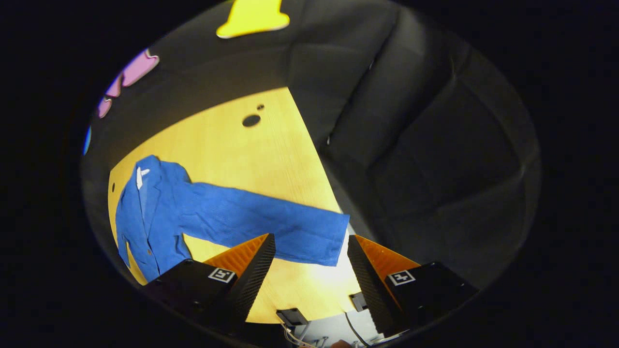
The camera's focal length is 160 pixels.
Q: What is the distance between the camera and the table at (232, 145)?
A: It's roughly 35.9 cm from the lens.
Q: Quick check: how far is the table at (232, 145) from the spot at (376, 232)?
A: It's about 83.2 cm.
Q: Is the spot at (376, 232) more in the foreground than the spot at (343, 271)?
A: Nope.
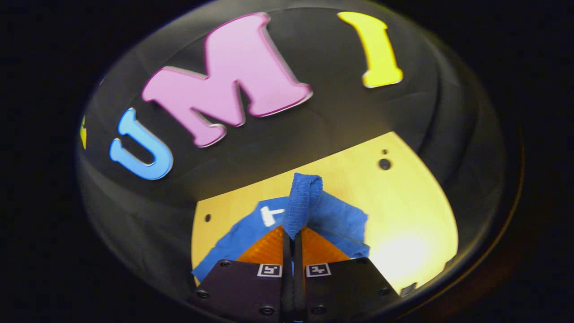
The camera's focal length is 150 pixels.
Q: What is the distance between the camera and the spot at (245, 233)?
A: It's roughly 46.2 cm from the lens.
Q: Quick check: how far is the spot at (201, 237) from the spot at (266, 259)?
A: It's about 70.8 cm.
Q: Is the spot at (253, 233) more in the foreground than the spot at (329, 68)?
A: Nope.
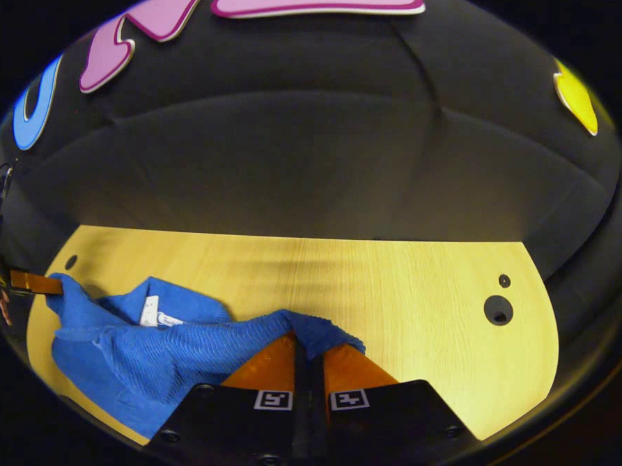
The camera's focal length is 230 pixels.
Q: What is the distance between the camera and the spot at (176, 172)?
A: It's roughly 22.6 cm from the lens.
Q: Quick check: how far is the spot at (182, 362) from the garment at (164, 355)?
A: It's about 1.8 cm.
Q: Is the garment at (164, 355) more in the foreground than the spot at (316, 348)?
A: Nope.
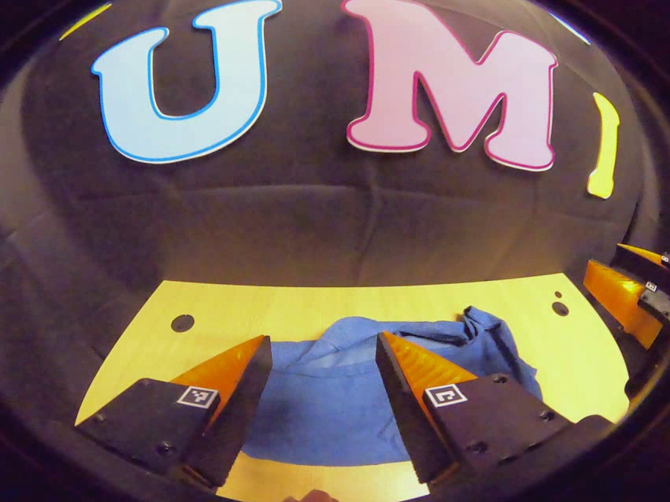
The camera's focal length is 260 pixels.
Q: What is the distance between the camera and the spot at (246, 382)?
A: It's roughly 9.8 cm from the lens.
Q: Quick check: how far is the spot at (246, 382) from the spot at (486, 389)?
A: It's about 10.5 cm.
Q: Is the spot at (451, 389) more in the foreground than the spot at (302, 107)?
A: Yep.
